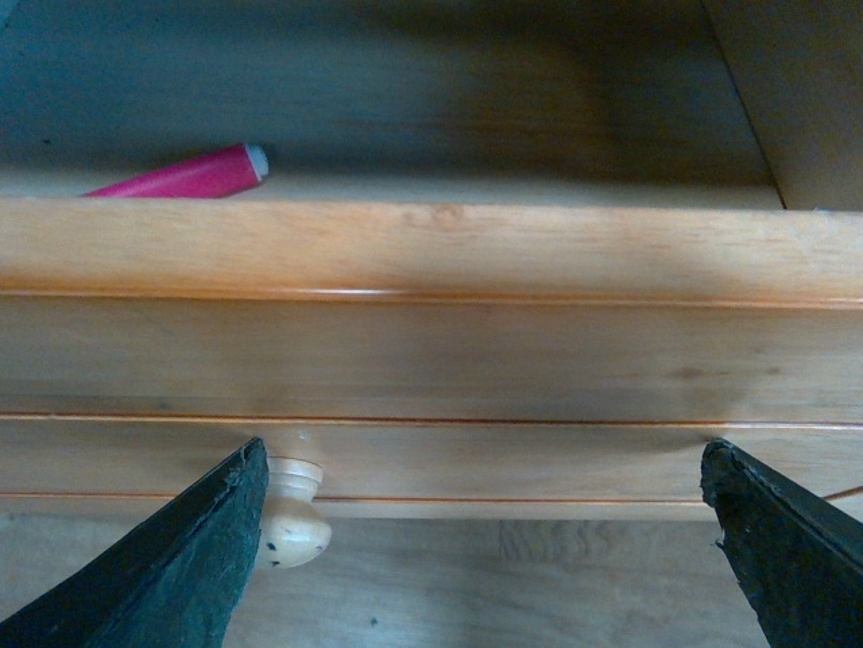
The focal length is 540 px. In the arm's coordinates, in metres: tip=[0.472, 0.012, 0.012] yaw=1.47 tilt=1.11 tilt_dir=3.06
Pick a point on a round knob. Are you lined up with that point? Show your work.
Round knob: pixel (290, 515)
Where the gripper would land if lowered straight down: (474, 451)
Error right in the picture: about -0.035 m
Error up in the picture: about -0.010 m
Picture right, in the arm's axes = (cos(yaw), sin(yaw)) = (cos(1.47), sin(1.47)) = (0.101, 0.995)
Picture up, in the arm's axes = (-sin(yaw), cos(yaw)) = (-0.995, 0.101)
Move = error right * picture right + error up * picture up = -0.035 * (0.101, 0.995) + (-0.010) * (-0.995, 0.101) = (0.006, -0.036) m
Target = tip + move = (0.472, 0.012) + (0.006, -0.036) = (0.478, -0.024) m
Length of the move = sqrt(0.006^2 + (-0.036)^2) = 0.036 m
Lined up (within 0.02 m)? 0.036 >= 0.02, so no
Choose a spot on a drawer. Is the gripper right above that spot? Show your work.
Drawer: pixel (433, 338)
Where the gripper would land if lowered straight down: (474, 451)
Error right in the picture: about -0.007 m
Error up in the picture: about 0.000 m
Picture right, in the arm's axes = (cos(yaw), sin(yaw)) = (cos(1.47), sin(1.47)) = (0.101, 0.995)
Picture up, in the arm's axes = (-sin(yaw), cos(yaw)) = (-0.995, 0.101)
Move = error right * picture right + error up * picture up = -0.007 * (0.101, 0.995) + 0.000 * (-0.995, 0.101) = (-0.001, -0.007) m
Target = tip + move = (0.472, 0.012) + (-0.001, -0.007) = (0.471, 0.005) m
Length of the move = sqrt((-0.001)^2 + (-0.007)^2) = 0.007 m
Lined up (within 0.02 m)? 0.007 < 0.02, so yes
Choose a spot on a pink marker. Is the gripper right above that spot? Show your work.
Pink marker: pixel (184, 174)
Where the gripper would land if lowered straight down: (474, 451)
Error right in the picture: about -0.101 m
Error up in the picture: about 0.117 m
Picture right, in the arm's axes = (cos(yaw), sin(yaw)) = (cos(1.47), sin(1.47)) = (0.101, 0.995)
Picture up, in the arm's axes = (-sin(yaw), cos(yaw)) = (-0.995, 0.101)
Move = error right * picture right + error up * picture up = -0.101 * (0.101, 0.995) + 0.117 * (-0.995, 0.101) = (-0.127, -0.089) m
Target = tip + move = (0.472, 0.012) + (-0.127, -0.089) = (0.345, -0.077) m
Length of the move = sqrt((-0.127)^2 + (-0.089)^2) = 0.155 m
Lined up (within 0.02 m)? 0.155 >= 0.02, so no
